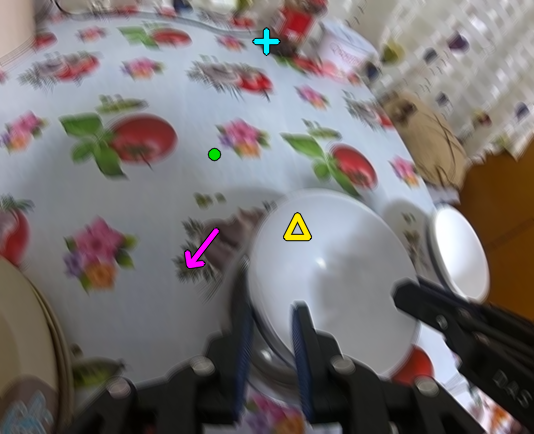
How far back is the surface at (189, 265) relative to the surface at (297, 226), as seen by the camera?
38 mm farther.
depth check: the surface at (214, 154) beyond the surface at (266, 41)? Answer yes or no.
No
